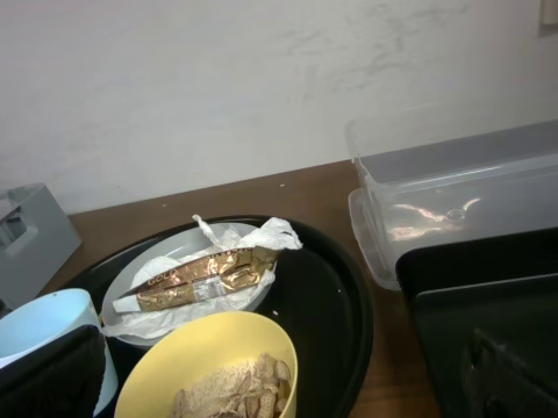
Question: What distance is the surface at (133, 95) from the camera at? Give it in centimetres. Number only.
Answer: 58.2

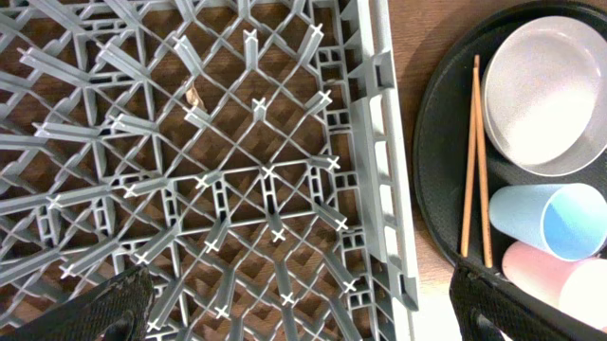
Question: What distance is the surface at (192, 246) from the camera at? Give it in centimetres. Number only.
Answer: 31.6

